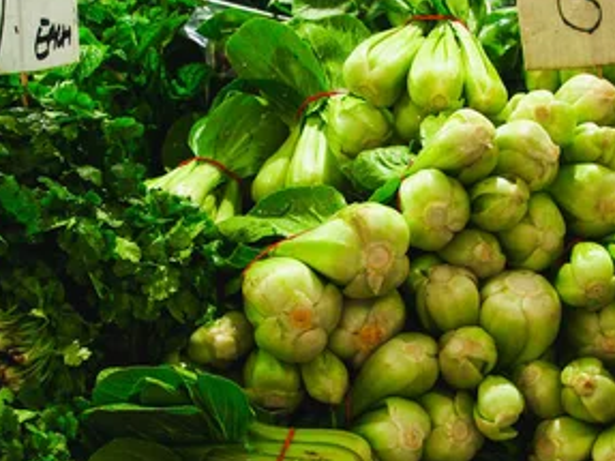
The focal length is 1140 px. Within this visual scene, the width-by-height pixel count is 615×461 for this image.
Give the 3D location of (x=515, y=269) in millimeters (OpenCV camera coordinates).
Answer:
(344, 64, 1898)

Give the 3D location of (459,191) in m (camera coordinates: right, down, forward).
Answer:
(0.24, -0.06, 1.83)

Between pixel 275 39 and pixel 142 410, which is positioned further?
pixel 275 39

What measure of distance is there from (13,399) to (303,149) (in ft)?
2.38

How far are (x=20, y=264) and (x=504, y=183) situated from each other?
2.59ft

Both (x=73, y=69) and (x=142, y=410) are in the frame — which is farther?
(x=73, y=69)

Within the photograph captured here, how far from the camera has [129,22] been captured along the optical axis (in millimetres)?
2450

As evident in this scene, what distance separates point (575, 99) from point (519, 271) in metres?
0.33

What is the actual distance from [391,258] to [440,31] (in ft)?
1.84

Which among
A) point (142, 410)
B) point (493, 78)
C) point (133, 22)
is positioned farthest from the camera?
point (133, 22)

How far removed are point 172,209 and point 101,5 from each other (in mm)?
753

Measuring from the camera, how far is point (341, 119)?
2087 mm

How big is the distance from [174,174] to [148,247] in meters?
0.38

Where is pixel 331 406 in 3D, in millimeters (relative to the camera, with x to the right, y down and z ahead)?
(39, 291, 1889)

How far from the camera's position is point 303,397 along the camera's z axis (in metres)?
1.89

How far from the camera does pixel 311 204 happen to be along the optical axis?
6.44ft

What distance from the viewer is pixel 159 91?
2.46 metres

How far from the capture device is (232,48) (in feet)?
7.22

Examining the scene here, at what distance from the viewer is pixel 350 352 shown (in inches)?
73.1

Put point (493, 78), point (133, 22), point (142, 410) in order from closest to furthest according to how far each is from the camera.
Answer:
point (142, 410), point (493, 78), point (133, 22)

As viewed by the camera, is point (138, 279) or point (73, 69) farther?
point (73, 69)

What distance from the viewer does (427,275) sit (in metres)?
1.86

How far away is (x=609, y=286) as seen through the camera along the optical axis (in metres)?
1.84
